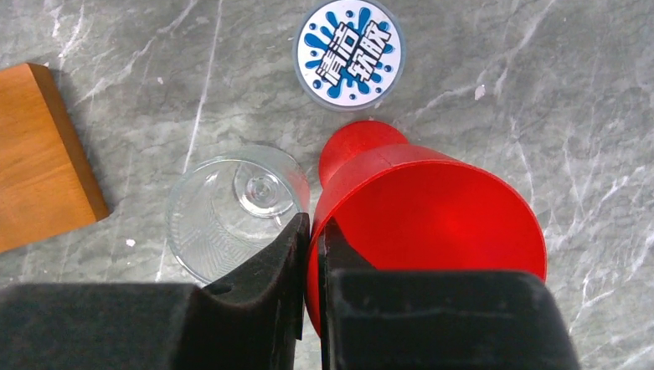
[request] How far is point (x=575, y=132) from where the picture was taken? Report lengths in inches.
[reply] 11.1in
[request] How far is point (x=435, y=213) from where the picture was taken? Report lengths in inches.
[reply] 6.4in
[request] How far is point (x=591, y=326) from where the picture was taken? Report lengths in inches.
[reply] 12.3in
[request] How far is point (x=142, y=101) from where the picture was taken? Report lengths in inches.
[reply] 10.7in
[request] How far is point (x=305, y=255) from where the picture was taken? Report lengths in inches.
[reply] 4.9in
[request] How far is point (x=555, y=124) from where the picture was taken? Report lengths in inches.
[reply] 11.0in
